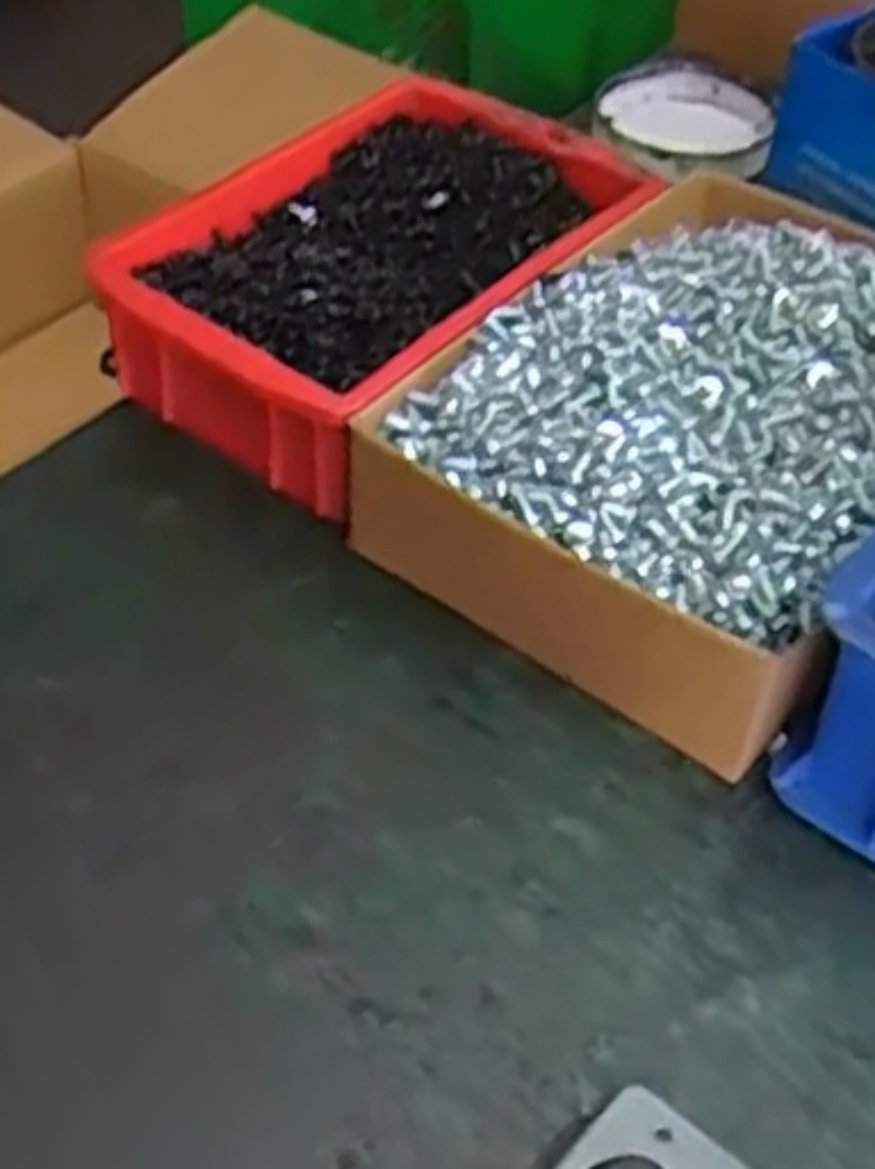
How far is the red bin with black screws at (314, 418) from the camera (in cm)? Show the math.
Edges: (493, 97), (175, 427)
Real size ≈ 17.6 cm
Size in pixels = √((493 − 175)² + (427 − 97)²) = 458 px
Focal length ≈ 1470 px
Distance = focal length × real size / size in pixels = 1470 × 17.6 / 458 = 56.5 cm
